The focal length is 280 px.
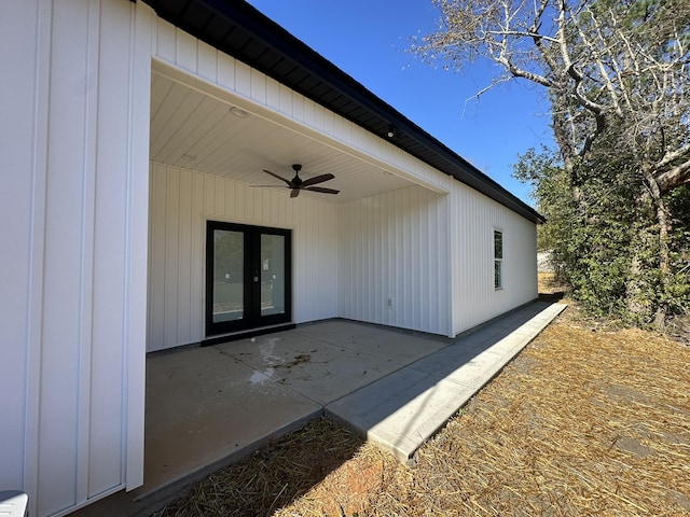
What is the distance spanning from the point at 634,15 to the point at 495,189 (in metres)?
3.50

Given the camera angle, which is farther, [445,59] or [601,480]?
[445,59]

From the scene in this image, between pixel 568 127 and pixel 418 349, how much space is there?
7.52 meters

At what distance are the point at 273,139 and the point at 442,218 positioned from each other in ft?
9.88

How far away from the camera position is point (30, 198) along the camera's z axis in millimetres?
1267

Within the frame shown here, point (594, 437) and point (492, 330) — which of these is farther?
point (492, 330)

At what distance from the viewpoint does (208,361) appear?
3.69 m

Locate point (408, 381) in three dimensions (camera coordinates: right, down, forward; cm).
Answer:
(68, 132, 305)

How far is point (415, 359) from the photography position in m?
3.80

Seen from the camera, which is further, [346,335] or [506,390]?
[346,335]

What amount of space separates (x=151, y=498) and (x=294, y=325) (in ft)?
13.3

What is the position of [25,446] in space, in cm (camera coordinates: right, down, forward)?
(-136, 80, 121)

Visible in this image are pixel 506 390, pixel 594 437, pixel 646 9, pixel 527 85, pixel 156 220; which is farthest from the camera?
pixel 527 85

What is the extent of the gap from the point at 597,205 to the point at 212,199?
760cm

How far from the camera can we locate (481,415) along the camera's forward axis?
2.47 meters

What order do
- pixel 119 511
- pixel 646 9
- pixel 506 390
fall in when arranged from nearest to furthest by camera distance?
pixel 119 511, pixel 506 390, pixel 646 9

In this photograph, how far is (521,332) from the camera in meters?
5.19

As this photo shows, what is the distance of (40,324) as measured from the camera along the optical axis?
50.0 inches

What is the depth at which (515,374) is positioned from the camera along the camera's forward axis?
133 inches

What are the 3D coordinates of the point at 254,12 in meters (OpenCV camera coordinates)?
(-0.60, -1.64, 1.89)

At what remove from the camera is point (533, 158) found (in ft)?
31.7

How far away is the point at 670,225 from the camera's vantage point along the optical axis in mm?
5164

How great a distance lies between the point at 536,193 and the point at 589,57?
527 cm
